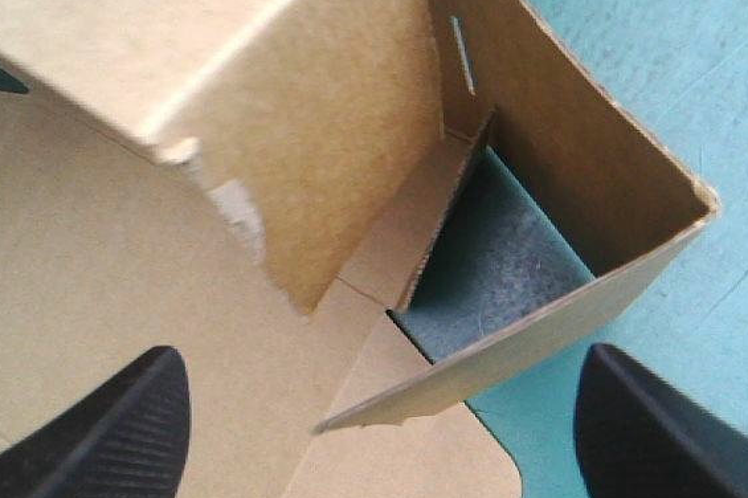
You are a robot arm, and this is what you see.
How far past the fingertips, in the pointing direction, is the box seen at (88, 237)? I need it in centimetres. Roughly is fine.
26 cm from the fingertips.

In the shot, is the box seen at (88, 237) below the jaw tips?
No.

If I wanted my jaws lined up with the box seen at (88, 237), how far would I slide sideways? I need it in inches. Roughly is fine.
Estimate: 7 in left.

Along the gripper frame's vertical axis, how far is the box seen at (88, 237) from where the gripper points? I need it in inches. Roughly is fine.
Move 3 in down.

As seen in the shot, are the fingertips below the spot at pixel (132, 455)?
No.

